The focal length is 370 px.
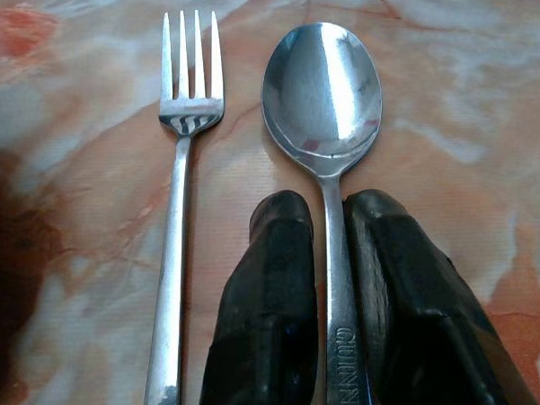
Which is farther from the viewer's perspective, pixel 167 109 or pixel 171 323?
pixel 167 109

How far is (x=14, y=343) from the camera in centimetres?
9.3

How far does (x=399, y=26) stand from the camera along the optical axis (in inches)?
6.73

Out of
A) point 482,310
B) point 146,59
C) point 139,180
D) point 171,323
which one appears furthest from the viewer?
point 146,59

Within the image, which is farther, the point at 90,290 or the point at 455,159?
the point at 455,159

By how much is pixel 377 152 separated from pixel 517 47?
10.0 centimetres

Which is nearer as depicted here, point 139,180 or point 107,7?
point 139,180

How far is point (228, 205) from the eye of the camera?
11.3cm

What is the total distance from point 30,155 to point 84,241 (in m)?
0.043

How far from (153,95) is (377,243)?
4.15 inches

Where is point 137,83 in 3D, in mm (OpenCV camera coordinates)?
(-53, -47, 144)

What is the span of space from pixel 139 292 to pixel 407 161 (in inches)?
3.67

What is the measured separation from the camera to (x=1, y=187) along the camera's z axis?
119 mm

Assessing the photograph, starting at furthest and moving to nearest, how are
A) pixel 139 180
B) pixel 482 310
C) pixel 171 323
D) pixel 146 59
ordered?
pixel 146 59 → pixel 139 180 → pixel 171 323 → pixel 482 310

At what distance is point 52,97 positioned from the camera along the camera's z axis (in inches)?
5.54

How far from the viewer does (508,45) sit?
0.534 feet

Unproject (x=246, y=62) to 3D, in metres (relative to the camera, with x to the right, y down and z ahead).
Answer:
(-0.010, -0.057, 0.149)

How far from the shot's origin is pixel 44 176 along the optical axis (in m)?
0.121

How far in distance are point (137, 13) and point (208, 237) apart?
12.9 cm

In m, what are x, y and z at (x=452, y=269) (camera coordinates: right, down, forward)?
(0.035, 0.013, 0.070)

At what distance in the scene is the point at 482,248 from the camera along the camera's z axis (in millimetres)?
105

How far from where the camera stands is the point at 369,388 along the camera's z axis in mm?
77

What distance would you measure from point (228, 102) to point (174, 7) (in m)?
0.077
